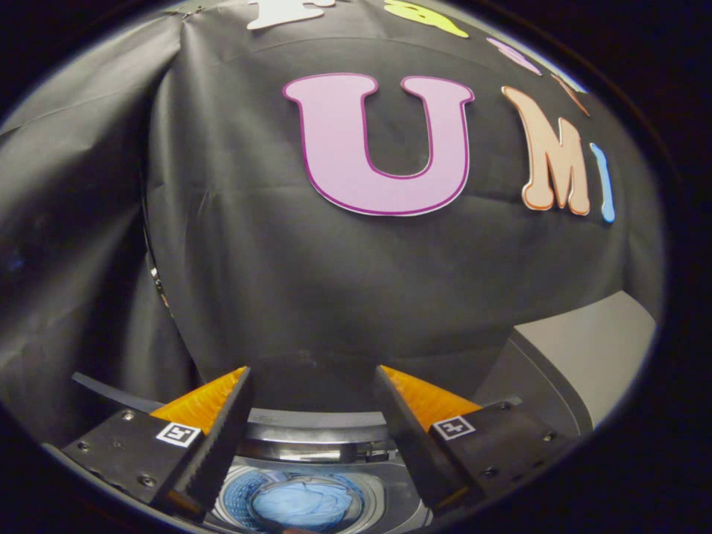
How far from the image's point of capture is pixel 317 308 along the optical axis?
1.085 feet

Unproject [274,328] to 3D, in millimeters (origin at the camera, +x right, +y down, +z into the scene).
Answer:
(-118, 104, 330)

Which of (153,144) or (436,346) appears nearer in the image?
(153,144)

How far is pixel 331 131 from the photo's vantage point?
0.254m

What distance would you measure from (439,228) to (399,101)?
199mm

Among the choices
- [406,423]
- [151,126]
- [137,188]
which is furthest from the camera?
[137,188]

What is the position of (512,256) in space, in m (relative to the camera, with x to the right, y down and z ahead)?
(0.248, -0.022, 0.323)

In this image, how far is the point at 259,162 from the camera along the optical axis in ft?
0.859

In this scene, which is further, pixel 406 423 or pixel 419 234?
pixel 419 234

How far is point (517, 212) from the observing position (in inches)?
11.72

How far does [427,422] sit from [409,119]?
13.22 inches

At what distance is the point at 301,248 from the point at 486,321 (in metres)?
0.326

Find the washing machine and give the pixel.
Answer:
(317,434)

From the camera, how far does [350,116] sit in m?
0.245

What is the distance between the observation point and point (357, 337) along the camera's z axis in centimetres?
35.0

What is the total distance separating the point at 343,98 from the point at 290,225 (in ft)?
0.674

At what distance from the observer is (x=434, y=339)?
363 mm

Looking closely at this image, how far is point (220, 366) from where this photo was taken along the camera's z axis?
31.7cm
